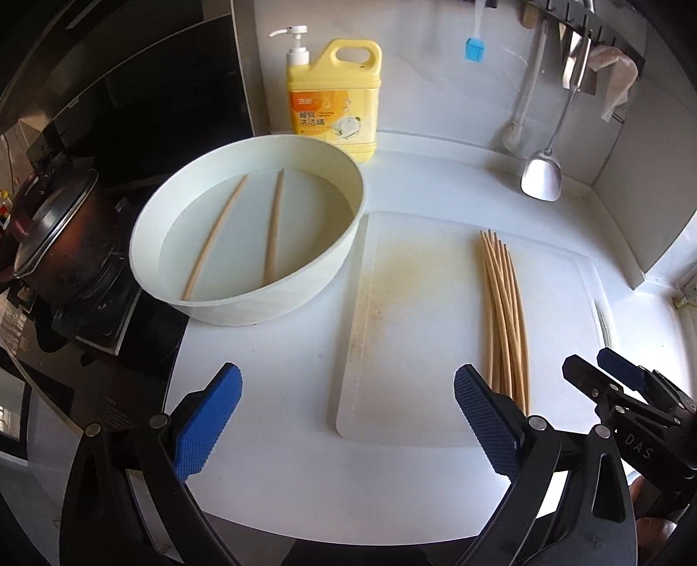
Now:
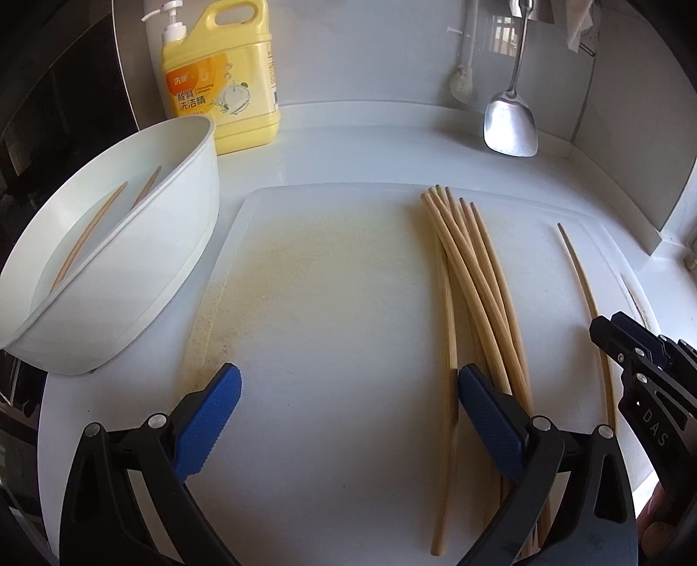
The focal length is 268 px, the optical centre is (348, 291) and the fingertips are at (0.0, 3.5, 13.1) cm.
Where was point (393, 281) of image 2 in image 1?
[459, 298]
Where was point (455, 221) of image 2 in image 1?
[496, 259]
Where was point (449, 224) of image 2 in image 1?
[493, 260]
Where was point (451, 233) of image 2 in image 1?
[493, 267]
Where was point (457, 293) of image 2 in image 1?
[494, 313]
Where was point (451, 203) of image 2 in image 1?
[495, 245]
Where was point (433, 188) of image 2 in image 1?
[485, 231]
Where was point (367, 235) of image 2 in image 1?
[448, 259]
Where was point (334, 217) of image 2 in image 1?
[428, 243]
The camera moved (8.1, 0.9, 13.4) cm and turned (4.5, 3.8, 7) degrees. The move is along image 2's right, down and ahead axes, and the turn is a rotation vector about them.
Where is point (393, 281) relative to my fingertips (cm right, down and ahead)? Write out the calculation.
Match in image 1: (459, 298)
Lens distortion: too large to triangulate
Depth by eye ≈ 14.8 cm
Right of the camera = (x - centre x) · depth / focal length = (393 - 348) · 14.8 / 268 = 2.5 cm
Down from the camera = (y - centre y) · depth / focal length = (281 - 291) · 14.8 / 268 = -0.6 cm
Offset = (right, down, depth) - fingertips = (2.5, -0.6, 14.8) - (0.0, 3.5, 13.1) = (2.5, -4.1, 1.7) cm
Between the fingers? no
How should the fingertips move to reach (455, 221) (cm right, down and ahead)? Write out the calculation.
Match in image 1: (496, 259)
Lens distortion: too large to triangulate
Depth by eye ≈ 17.0 cm
Right of the camera ≈ 7.4 cm
Down from the camera ≈ -4.8 cm
Offset = (right, down, depth) - fingertips = (7.4, -4.8, 17.0) - (0.0, 3.5, 13.1) = (7.4, -8.3, 3.9) cm
Between the fingers? no
